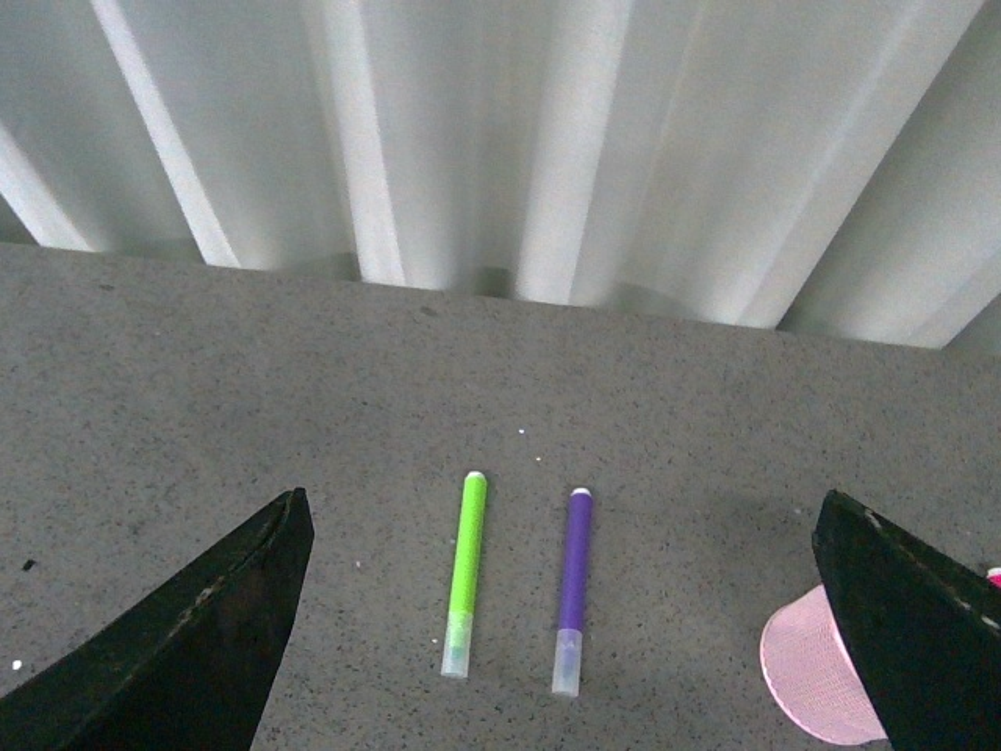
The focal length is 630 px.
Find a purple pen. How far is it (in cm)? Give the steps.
Location: (579, 512)
Endpoints: (564, 694), (583, 488)
Apparent size = sqrt((583 - 564)**2 + (694 - 488)**2) = 207 px
True size ~ 13.1 cm
Distance from the camera = focal length * true size / apparent size = 630 * 13.1 / 207 = 39.9 cm
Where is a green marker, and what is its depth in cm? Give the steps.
Location: (474, 492)
Endpoints: (454, 677), (475, 471)
Apparent size = sqrt((475 - 454)**2 + (677 - 471)**2) = 207 px
True size ~ 13.2 cm
Distance from the camera = focal length * true size / apparent size = 630 * 13.2 / 207 = 40.2 cm
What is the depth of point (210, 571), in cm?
7.6
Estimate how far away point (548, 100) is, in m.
0.42
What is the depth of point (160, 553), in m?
0.40
